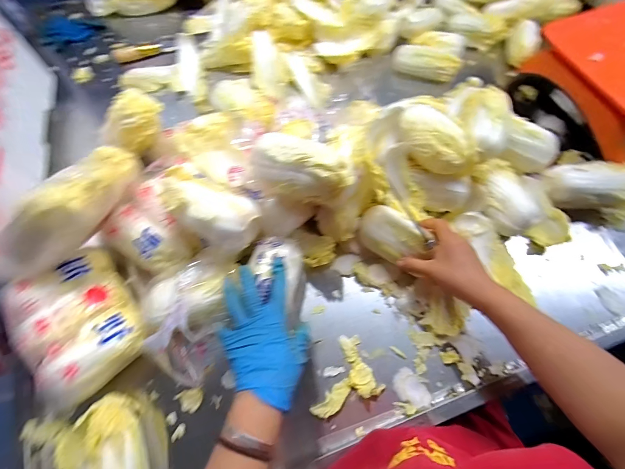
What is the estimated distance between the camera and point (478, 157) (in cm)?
43.9

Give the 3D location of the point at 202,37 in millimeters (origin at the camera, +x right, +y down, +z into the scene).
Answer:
(-249, -445, 682)

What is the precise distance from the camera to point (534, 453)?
0.696 ft

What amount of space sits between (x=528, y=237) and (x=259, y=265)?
0.447m

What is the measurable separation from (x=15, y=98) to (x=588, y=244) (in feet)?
3.056

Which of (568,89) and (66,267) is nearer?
(66,267)

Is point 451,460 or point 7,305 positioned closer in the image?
point 451,460

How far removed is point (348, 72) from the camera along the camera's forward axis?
63.0 cm

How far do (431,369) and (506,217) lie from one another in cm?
25.0

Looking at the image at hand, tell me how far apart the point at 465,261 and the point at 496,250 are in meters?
0.114

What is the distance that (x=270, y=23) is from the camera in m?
0.612

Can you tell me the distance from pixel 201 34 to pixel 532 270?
80.9cm

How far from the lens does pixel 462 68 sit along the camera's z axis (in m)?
0.623

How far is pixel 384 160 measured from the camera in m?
0.441

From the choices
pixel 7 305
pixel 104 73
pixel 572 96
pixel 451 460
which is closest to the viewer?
pixel 451 460

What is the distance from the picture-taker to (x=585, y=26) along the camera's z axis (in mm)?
530

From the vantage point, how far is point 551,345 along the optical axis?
312 mm

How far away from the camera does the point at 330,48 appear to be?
0.619 meters

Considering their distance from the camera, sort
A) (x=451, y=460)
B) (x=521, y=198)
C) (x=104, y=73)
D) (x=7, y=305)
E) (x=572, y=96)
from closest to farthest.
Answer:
(x=451, y=460) → (x=7, y=305) → (x=521, y=198) → (x=572, y=96) → (x=104, y=73)

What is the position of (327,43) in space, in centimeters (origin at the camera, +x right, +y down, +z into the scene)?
(3.0, -39.4, 62.3)

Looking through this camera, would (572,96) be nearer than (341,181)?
No

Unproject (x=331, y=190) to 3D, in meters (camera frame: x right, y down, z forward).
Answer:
(0.022, -0.051, 0.348)

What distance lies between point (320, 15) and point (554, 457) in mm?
737
